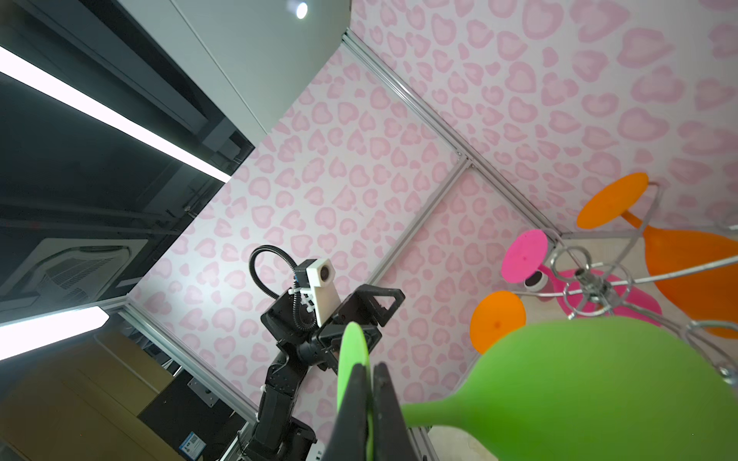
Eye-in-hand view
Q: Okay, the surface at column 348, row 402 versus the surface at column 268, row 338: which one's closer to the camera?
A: the surface at column 348, row 402
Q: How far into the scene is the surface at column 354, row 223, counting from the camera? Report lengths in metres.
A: 0.856 m
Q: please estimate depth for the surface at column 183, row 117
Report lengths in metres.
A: 2.544 m
